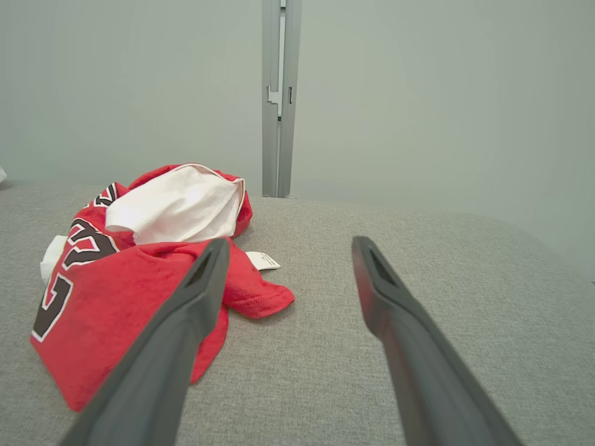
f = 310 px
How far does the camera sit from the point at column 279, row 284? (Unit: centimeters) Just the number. 29.5
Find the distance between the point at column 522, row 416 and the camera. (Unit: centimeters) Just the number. 21.0
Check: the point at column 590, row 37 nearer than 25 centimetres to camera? no
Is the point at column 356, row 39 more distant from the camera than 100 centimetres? no
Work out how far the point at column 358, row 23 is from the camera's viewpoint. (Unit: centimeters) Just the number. 62.0
